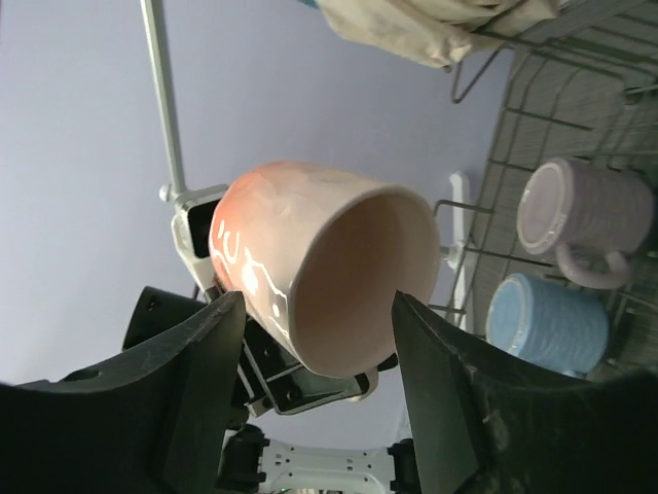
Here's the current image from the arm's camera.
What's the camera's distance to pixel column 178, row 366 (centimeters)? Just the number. 8
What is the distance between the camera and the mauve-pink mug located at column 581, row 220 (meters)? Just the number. 0.37
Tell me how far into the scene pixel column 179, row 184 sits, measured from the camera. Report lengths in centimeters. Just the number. 62
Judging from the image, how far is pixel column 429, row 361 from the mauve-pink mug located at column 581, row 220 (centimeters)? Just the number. 35
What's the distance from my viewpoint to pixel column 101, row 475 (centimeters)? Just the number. 6
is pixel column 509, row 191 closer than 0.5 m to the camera no
